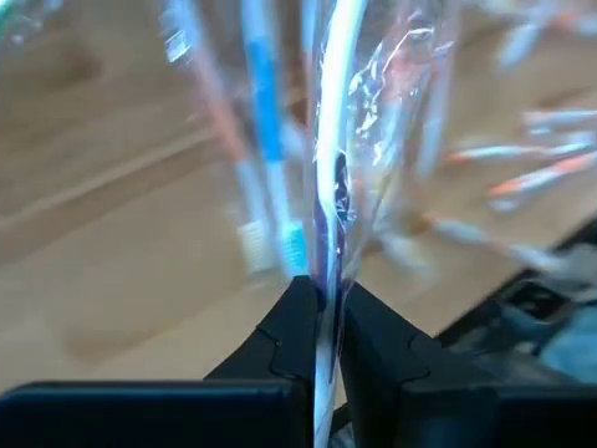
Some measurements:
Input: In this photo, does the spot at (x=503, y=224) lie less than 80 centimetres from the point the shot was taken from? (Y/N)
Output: Y
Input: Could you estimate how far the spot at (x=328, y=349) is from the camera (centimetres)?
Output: 9.5 centimetres
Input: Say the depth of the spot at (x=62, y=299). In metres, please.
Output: 0.193 metres
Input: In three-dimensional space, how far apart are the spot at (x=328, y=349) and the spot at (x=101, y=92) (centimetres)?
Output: 15.3 centimetres
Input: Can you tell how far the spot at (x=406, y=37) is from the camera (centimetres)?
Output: 24.4 centimetres
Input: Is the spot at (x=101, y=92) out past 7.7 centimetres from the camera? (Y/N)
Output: Y
